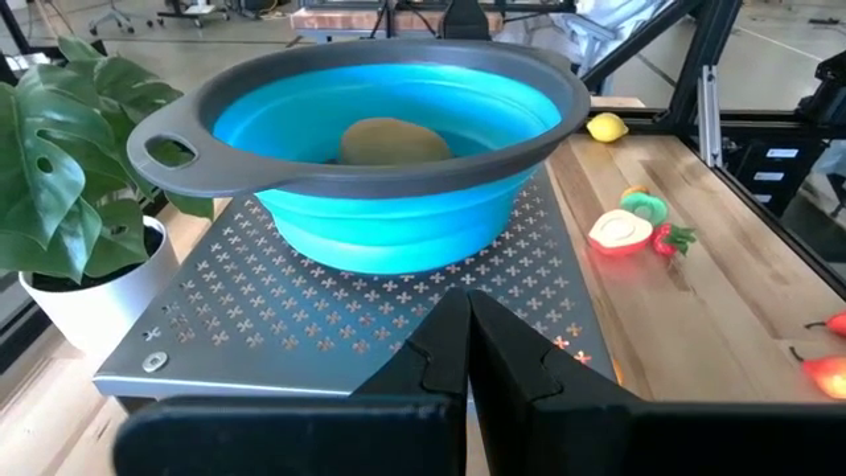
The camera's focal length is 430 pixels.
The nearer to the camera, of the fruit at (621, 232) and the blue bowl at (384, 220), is the blue bowl.
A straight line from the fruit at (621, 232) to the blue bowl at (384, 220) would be 37 cm long.
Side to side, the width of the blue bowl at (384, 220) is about 17 cm.
